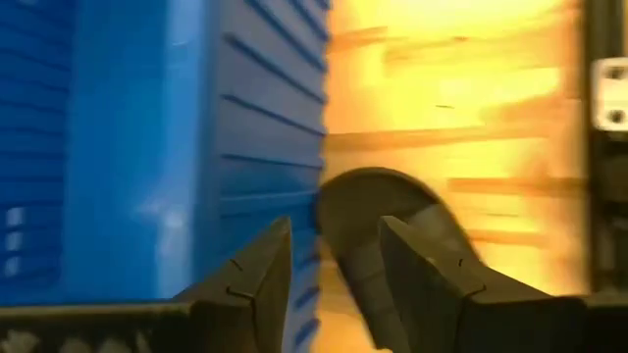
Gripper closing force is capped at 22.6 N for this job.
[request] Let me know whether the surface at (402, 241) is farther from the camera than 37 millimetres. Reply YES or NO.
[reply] YES
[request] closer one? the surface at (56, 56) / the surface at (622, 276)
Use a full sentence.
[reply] Looking at the surface at (56, 56) and the surface at (622, 276), what sits nearer the lens is the surface at (622, 276).
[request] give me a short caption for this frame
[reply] Gripper above a dark object beside a blue bin
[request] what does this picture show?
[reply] A wrist-camera view of dark gripper fingers over a dark, round-ended object on a brightly lit wood-look surface, beside a blue ribbed plastic container.
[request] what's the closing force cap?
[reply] 22.6 N
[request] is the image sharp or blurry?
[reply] Blurry, especially beyond the gripper
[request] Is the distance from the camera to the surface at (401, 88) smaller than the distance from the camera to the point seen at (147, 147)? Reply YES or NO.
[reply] YES
